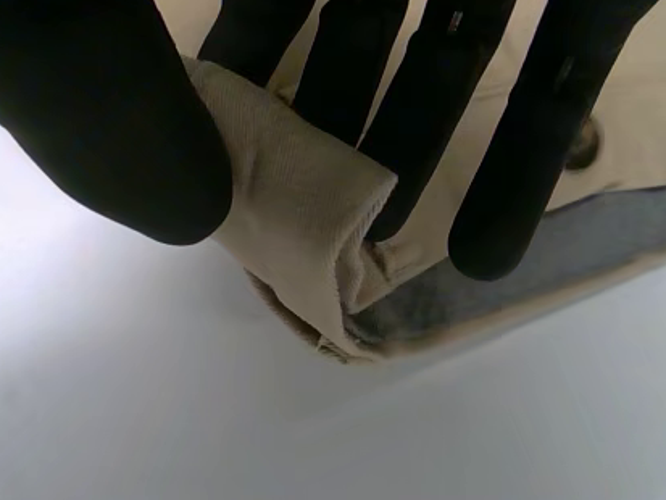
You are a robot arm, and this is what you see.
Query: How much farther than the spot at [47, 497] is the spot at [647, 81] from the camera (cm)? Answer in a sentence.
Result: The spot at [647, 81] sits deeper in the scene than the spot at [47, 497], by 7.7 cm.
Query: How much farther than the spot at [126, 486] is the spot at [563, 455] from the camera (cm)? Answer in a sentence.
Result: The spot at [563, 455] sits deeper in the scene than the spot at [126, 486], by 2.6 cm.
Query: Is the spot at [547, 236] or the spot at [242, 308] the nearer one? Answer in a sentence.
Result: In this photo, of the spot at [547, 236] and the spot at [242, 308], the one closer to the camera is the spot at [242, 308].
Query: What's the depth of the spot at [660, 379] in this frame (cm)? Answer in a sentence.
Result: The estimated depth of the spot at [660, 379] from the camera is 18.9 cm.
